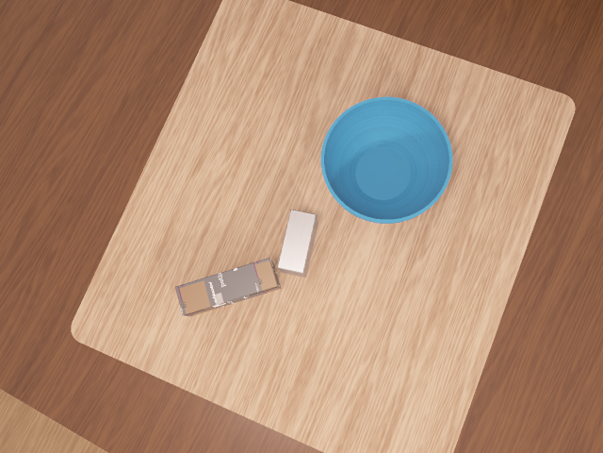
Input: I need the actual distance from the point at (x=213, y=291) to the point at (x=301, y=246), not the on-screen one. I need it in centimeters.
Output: 10.3
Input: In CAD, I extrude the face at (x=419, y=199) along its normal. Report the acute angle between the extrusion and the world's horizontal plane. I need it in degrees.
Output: 34
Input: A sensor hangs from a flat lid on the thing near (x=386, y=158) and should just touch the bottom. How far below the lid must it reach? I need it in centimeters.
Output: 5.6
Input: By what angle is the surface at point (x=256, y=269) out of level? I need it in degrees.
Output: 0
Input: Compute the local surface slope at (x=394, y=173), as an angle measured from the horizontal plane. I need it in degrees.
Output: 0
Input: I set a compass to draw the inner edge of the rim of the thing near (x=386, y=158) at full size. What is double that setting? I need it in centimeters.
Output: 12.5
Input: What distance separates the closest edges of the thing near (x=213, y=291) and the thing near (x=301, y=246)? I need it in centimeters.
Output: 0.6
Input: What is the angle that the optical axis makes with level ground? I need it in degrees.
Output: 79
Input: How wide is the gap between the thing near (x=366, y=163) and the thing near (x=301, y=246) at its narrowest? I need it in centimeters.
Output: 2.4
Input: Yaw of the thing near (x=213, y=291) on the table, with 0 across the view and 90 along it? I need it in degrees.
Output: 17
